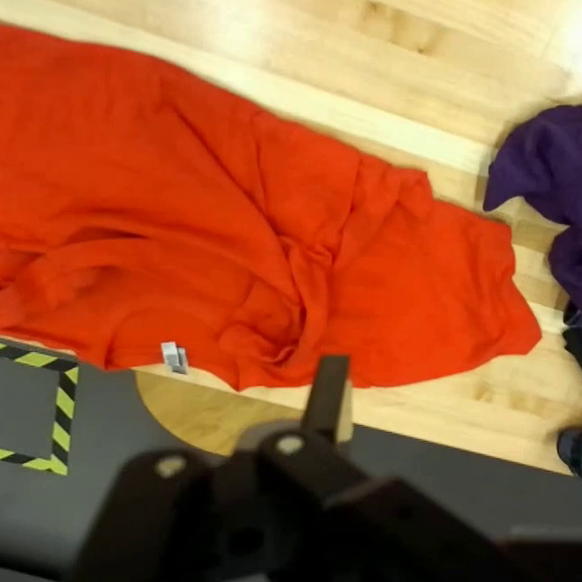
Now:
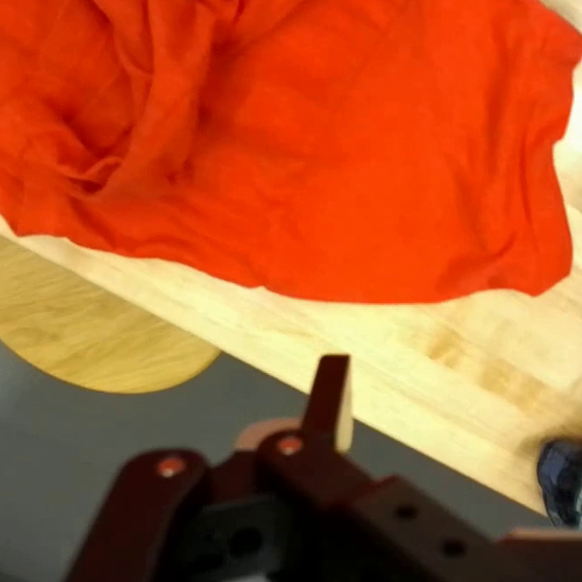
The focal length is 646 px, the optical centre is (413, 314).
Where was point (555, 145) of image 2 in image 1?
[512, 276]
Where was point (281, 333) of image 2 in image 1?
[386, 406]
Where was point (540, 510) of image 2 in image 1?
[568, 473]
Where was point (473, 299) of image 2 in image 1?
[492, 362]
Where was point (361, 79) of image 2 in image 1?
[400, 272]
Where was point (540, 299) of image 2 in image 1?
[530, 354]
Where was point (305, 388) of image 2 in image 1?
[407, 433]
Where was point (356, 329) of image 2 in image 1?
[429, 394]
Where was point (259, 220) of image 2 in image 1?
[363, 352]
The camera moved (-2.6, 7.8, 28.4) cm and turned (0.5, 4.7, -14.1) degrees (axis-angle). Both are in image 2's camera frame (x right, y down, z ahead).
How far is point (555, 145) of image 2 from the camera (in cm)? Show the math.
Same point in image 1: (512, 276)
Lens distortion: small
Without the rotation = (512, 276) rotated by (-0.5, -4.7, 14.1) degrees = (464, 300)
Disparity in y = 300 − 145 = 155 px
Pixels from centre = 300 − 314 = -14 px
Depth = (focal length × move down − pixels from centre × move ahead) / disparity = (646 × 7.8 − (-14) × 28.4) / 155 = (5038.8 − (-397.6)) / 155 = 5436.4 / 155 = 35.1 cm
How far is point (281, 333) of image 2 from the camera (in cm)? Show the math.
Same point in image 1: (386, 406)
Lens distortion: small
Without the rotation = (386, 406) rotated by (-0.5, -4.7, 14.1) degrees = (310, 397)
Disparity in y = 397 − 333 = 64 px
Pixels from centre = 397 − 314 = 83 px
Depth = (focal length × move down − pixels from centre × move ahead) / disparity = (646 × 7.8 − 83 × 28.4) / 64 = (5038.8 − 2357.2) / 64 = 2681.6 / 64 = 41.9 cm
